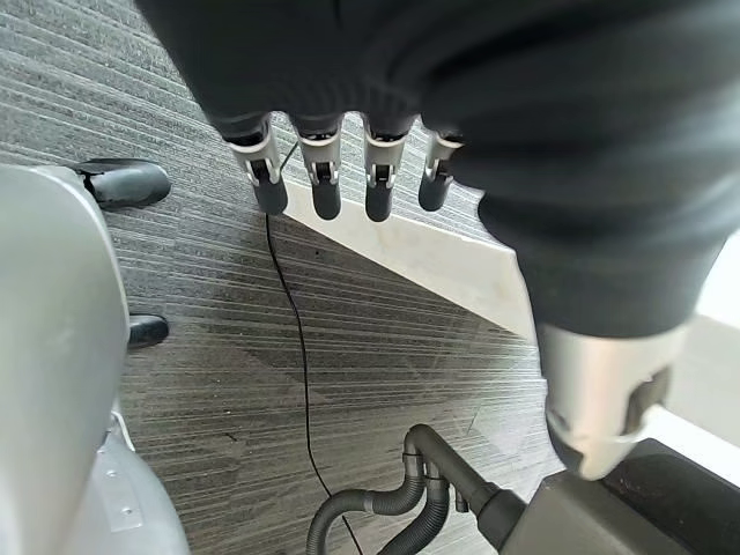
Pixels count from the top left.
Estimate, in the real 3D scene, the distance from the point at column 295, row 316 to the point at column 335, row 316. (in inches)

roughly 4.0 inches

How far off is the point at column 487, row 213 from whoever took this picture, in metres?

roughly 0.069 metres

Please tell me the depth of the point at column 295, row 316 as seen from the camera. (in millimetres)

roughly 799 millimetres

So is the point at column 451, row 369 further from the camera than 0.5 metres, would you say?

yes

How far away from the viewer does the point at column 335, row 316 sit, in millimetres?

roughly 860 millimetres

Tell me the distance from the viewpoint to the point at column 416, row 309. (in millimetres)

roughly 1011 millimetres

